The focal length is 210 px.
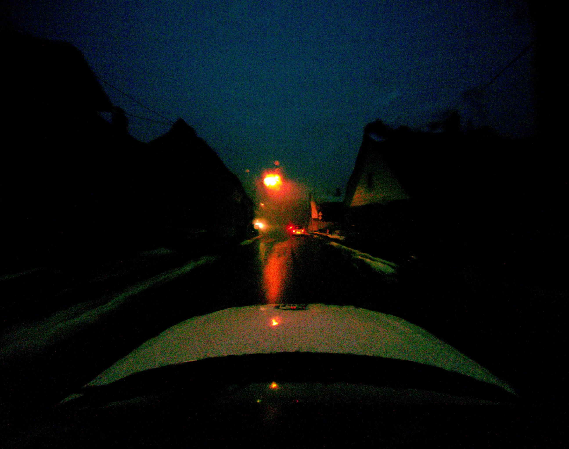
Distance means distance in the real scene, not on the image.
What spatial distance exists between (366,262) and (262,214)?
36.4 meters

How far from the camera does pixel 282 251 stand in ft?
39.8

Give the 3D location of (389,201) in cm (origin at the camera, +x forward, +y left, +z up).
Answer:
(1127, -536, 115)

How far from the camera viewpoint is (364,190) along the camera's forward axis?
13.7 m

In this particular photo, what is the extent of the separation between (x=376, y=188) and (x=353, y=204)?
9.43ft

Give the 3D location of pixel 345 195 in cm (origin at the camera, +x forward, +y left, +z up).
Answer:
(1618, -432, 206)

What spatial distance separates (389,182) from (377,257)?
4.36 meters

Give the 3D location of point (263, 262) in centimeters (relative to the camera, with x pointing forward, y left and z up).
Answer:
(834, 97, -153)

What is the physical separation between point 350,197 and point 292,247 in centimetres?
582

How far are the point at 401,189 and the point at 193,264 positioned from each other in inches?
386

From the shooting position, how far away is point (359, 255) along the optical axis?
9.86 meters

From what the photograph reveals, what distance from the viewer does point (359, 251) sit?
11.4 m

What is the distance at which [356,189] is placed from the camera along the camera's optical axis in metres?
14.8

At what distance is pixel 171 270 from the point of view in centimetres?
641

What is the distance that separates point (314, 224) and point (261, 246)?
42.9 feet

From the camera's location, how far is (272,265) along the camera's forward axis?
25.4ft

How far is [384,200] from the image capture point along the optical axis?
11683 millimetres

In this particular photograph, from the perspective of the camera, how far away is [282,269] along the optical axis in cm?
714
